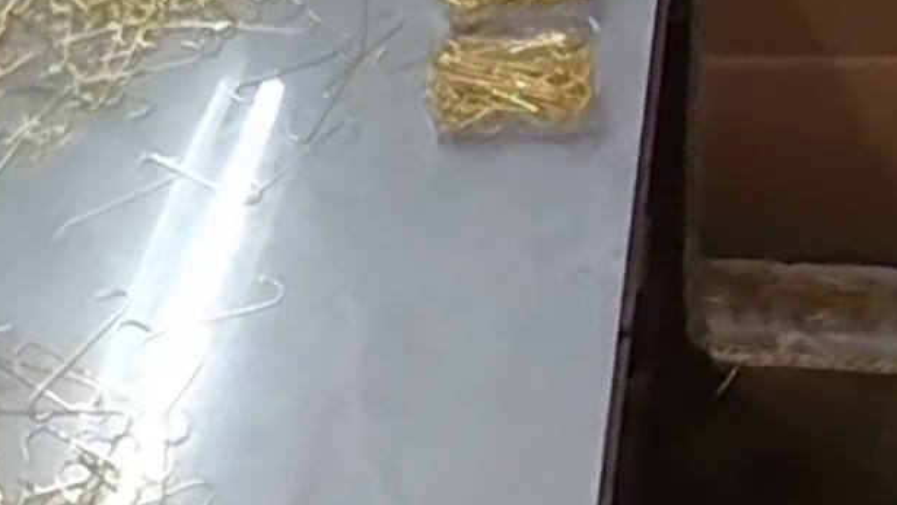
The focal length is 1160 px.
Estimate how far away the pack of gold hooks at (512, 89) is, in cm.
52.3
